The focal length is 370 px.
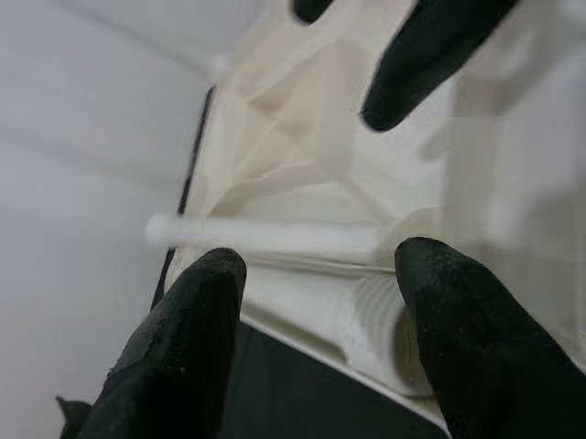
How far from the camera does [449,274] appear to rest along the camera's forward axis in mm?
74

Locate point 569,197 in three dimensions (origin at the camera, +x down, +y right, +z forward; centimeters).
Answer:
(-0.8, 10.6, 14.5)

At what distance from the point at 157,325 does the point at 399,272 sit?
0.060m

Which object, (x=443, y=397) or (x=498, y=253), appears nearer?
(x=443, y=397)

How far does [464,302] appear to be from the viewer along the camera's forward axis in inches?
2.63

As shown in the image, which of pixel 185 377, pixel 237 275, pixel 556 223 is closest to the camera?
pixel 185 377

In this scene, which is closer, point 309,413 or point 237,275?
point 237,275

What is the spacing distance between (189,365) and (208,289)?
1.7 cm

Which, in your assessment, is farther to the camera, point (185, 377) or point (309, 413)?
point (309, 413)

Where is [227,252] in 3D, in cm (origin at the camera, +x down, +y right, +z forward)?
(0.9, -1.8, 9.9)

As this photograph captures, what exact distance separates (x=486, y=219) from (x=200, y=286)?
0.455 ft

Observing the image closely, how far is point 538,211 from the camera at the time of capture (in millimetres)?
153

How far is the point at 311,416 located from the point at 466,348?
0.749 ft

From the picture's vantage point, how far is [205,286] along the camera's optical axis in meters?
0.076

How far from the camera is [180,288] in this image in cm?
7.6

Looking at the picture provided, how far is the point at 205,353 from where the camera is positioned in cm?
6.6

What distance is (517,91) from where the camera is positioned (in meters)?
0.170

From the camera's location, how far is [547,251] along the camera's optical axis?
5.78 inches

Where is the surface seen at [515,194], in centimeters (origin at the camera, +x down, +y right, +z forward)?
(-1.1, 9.5, 16.2)

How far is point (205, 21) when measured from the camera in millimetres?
796

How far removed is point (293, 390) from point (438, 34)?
0.264m

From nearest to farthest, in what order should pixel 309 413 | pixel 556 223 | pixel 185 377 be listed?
pixel 185 377
pixel 556 223
pixel 309 413

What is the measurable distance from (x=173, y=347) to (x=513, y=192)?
15.6cm
